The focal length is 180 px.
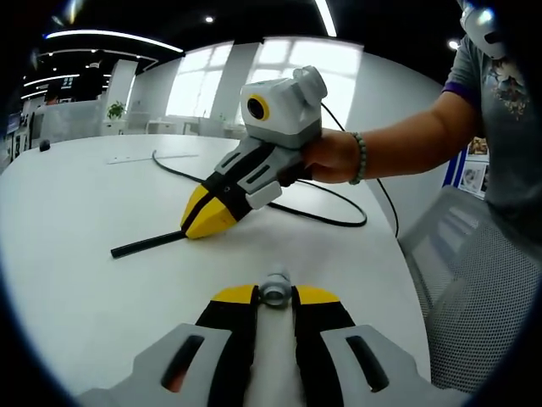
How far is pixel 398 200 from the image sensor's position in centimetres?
198.2

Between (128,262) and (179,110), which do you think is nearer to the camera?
(128,262)

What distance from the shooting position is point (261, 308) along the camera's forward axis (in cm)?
11.2

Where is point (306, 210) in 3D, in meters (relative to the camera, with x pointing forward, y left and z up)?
(0.318, -0.060, -0.010)

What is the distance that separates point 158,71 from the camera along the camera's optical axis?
131.97 inches

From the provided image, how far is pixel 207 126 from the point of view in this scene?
1437 mm

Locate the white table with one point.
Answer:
[76, 253]

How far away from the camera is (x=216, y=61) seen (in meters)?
2.663

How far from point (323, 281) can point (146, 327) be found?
150mm

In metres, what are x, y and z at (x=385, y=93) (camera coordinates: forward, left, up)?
(1.689, -1.483, 1.469)

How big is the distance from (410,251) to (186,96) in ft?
14.558

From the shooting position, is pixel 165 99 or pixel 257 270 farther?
pixel 165 99

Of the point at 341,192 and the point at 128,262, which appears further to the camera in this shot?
the point at 341,192

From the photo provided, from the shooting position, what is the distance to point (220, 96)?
2.767m

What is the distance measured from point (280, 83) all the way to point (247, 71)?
320.6cm

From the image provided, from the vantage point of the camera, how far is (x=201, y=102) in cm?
300.7

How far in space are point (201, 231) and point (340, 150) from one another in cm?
17.0

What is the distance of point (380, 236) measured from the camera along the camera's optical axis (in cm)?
29.7
